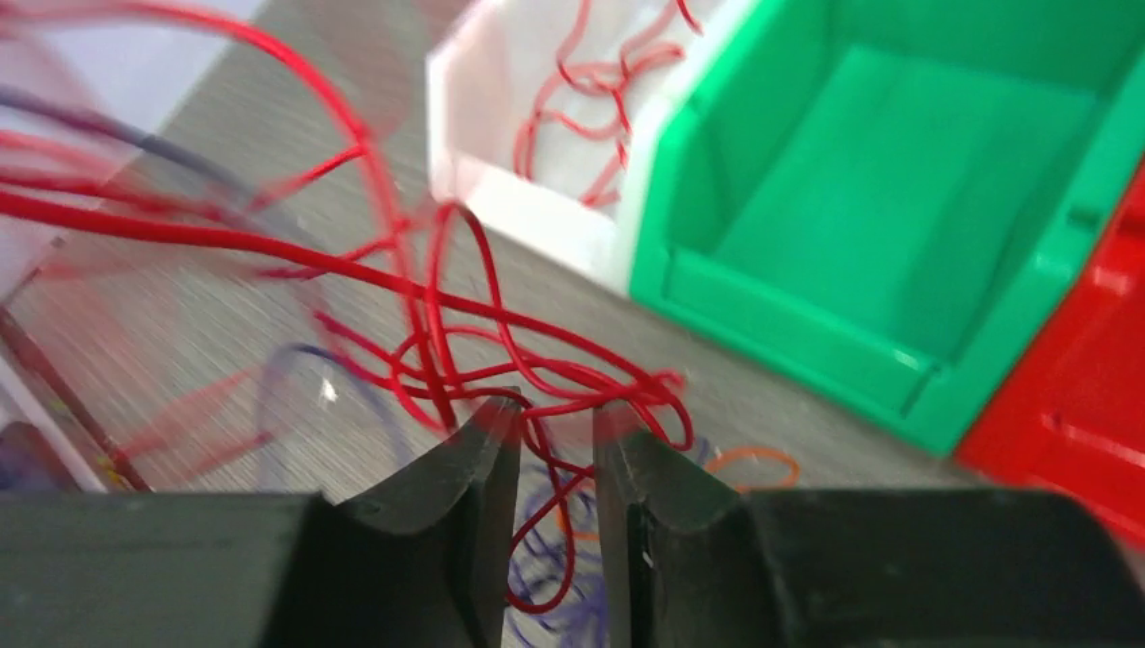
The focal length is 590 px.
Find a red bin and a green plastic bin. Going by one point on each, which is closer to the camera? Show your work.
Red bin: at (1055, 438), depth ≈ 15.5 cm
Green plastic bin: at (899, 149), depth ≈ 24.9 cm
Comparison: 15.5 < 24.9
Closer to the camera: red bin
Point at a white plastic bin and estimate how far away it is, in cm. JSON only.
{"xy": [490, 66], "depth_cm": 27.2}
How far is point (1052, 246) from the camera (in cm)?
14.4
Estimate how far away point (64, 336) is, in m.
0.400
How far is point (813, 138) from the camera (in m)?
0.264
